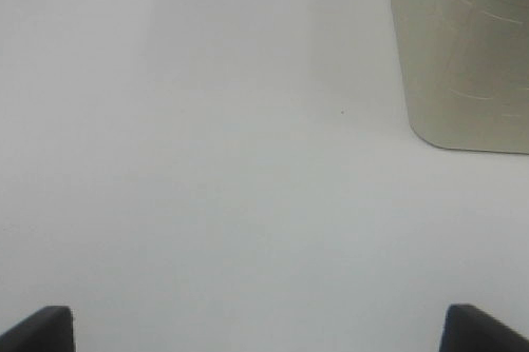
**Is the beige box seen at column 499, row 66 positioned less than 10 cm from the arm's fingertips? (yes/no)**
no

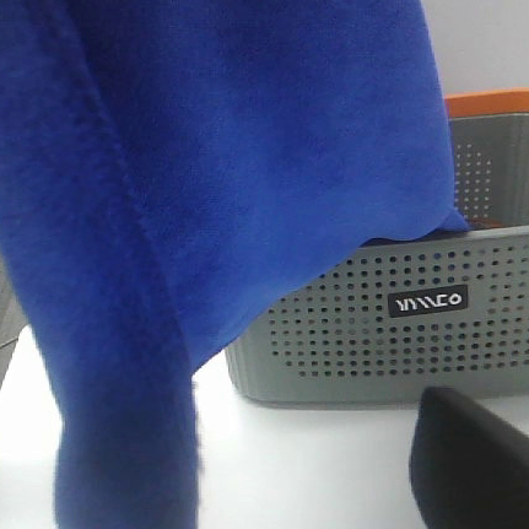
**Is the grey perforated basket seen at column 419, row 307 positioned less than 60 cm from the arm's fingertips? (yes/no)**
yes

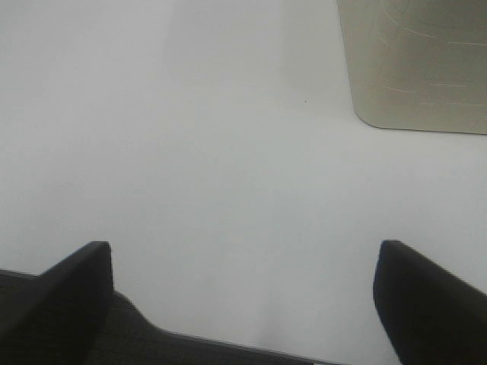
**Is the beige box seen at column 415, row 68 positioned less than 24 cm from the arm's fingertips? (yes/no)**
no

